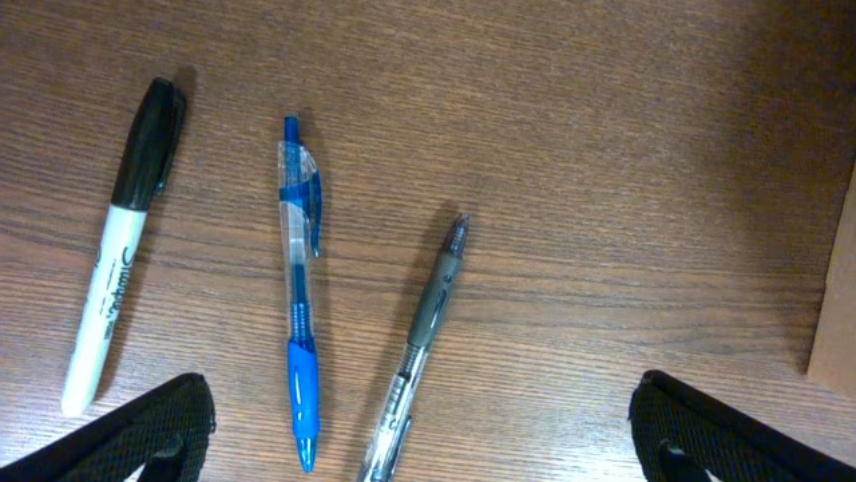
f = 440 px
(1) A stop to keep the blue pen at [298, 169] from being dragged toward the gripper should go on which side of the blue pen at [298, 169], right or left, in the camera's view?
Solution: Right
(2) A scan reads the image's pixels row by row starting from the bottom. Which does it reach first, the blue pen at [298, 169] or the grey pen at [393, 422]?
Solution: The grey pen
(3) Suppose the blue pen at [298, 169] stays put and the gripper edges right from the camera's view. Does the gap between them shrink?
Solution: No
